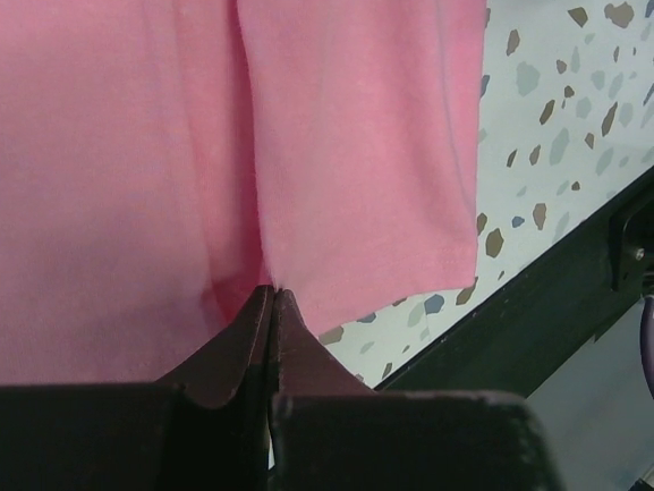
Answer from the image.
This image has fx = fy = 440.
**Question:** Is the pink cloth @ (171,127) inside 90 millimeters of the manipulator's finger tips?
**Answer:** yes

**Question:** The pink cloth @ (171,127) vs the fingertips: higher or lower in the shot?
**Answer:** higher

